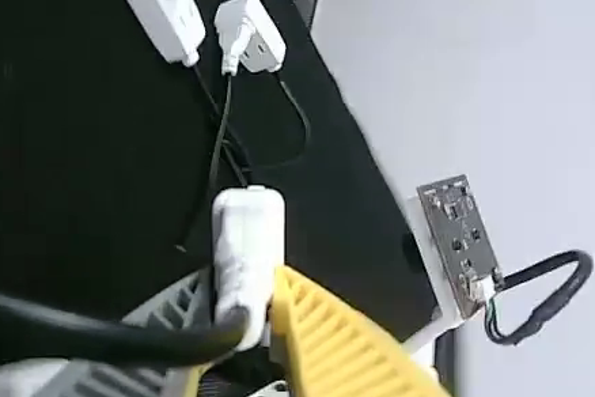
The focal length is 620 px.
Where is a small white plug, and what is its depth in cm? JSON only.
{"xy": [247, 214], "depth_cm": 12.0}
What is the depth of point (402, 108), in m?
0.96
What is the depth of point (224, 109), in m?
0.36
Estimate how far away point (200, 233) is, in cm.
33.6
